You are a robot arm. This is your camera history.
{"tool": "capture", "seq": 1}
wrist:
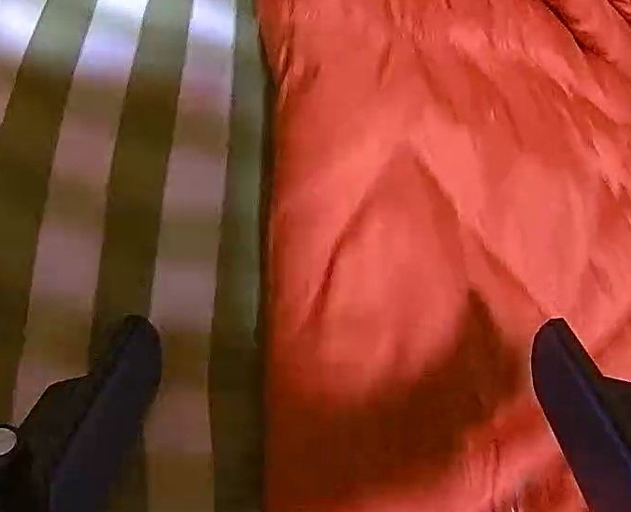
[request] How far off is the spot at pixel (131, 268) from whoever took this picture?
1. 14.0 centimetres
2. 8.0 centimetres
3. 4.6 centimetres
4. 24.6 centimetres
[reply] 1.
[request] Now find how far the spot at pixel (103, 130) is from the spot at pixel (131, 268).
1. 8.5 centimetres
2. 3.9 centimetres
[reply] 2.
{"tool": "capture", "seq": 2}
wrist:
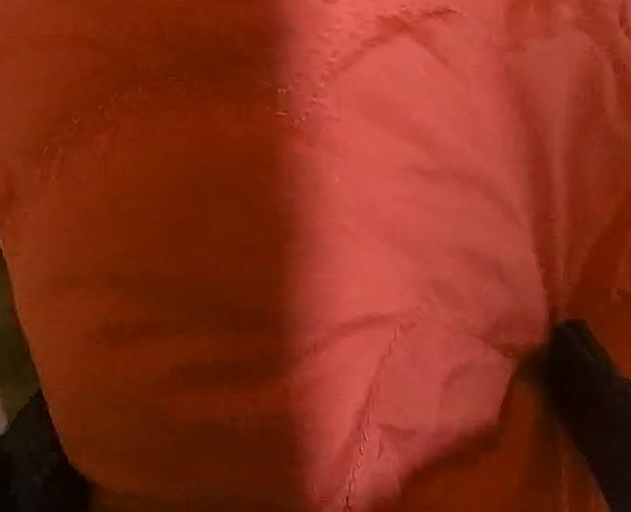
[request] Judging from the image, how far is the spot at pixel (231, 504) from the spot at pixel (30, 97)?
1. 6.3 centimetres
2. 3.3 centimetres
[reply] 1.
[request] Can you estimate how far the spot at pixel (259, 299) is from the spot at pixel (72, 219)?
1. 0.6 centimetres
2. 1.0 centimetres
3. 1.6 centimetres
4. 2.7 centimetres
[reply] 4.
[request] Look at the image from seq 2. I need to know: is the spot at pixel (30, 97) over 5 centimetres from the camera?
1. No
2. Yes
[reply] 2.
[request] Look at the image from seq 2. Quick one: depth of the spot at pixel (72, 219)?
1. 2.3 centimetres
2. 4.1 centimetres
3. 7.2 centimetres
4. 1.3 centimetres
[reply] 3.
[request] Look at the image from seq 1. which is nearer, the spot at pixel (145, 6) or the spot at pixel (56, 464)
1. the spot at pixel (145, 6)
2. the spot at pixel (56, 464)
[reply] 2.
